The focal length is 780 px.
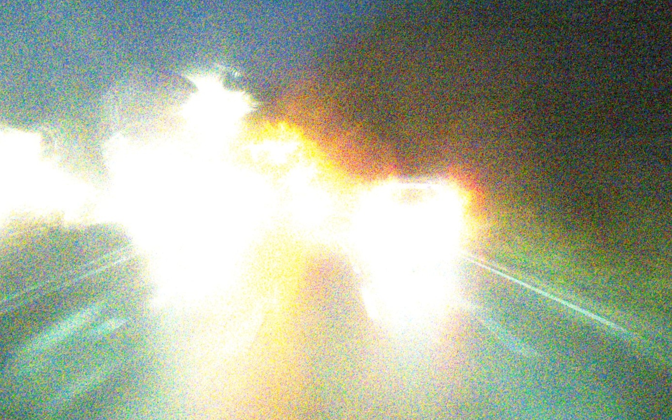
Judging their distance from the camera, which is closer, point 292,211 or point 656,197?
point 656,197

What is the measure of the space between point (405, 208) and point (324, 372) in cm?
932

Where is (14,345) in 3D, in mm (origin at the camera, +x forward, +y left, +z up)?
(8272, 3385, -1362)

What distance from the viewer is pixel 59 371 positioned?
7217 millimetres

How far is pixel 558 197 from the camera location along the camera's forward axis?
28.2 meters

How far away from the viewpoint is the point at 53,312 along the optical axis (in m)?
10.3

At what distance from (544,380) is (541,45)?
29.2 metres

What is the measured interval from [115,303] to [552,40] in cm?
2782

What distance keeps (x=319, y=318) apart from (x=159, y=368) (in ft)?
10.7

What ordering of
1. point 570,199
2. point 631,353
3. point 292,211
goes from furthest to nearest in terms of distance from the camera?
1. point 292,211
2. point 570,199
3. point 631,353

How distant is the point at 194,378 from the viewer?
21.9 ft

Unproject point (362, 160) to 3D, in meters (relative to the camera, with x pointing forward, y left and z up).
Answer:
(16.26, -0.56, 0.99)

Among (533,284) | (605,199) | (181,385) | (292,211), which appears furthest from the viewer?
(292,211)

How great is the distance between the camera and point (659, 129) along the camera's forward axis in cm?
2147

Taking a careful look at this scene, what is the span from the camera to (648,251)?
15245mm

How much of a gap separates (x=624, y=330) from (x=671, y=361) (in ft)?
6.00

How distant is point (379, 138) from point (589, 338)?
8247 millimetres

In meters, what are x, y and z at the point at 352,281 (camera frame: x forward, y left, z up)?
(16.18, -0.34, -1.40)

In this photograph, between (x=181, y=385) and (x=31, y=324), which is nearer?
(x=181, y=385)

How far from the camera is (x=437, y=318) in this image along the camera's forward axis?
53.2ft

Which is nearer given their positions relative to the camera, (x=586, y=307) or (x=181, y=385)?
(x=181, y=385)

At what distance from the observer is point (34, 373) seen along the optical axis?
697 centimetres

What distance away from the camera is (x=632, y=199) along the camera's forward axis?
23.0 meters
